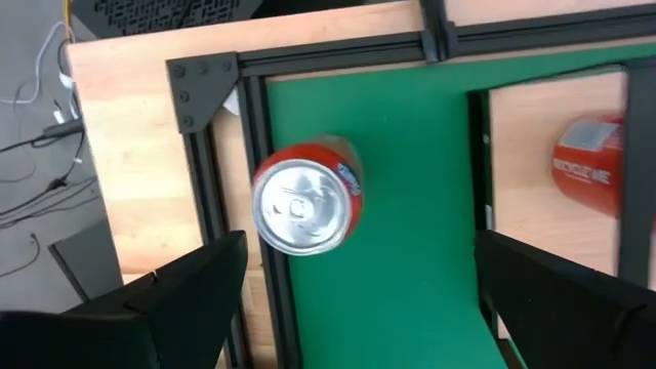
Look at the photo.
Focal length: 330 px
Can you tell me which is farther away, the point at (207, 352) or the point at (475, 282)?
point at (475, 282)
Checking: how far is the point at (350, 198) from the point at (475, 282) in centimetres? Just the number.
18.4
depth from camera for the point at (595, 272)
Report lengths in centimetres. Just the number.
7.5
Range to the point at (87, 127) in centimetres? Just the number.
28.8
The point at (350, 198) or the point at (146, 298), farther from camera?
point at (350, 198)
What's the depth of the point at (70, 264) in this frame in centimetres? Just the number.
82.3
